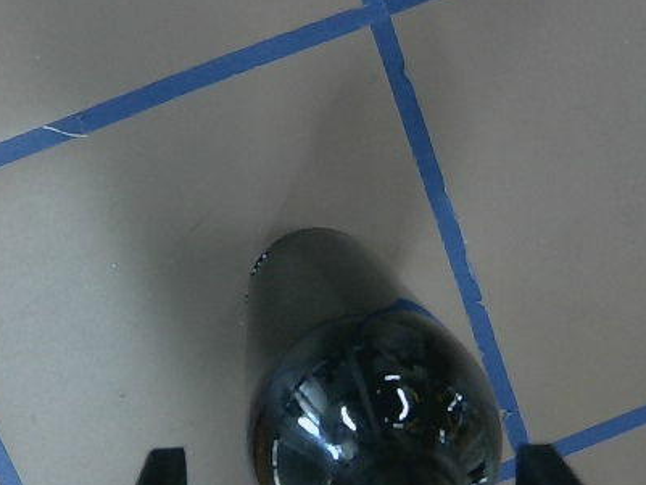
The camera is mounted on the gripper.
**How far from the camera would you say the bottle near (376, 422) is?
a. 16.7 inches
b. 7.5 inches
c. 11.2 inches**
b

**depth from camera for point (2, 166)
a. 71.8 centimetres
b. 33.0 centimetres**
b

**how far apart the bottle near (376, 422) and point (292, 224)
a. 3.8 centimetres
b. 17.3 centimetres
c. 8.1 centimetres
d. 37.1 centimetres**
b

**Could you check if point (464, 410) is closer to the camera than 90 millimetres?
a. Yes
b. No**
b

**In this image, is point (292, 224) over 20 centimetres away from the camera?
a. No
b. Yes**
b

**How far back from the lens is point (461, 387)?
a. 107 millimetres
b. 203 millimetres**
b

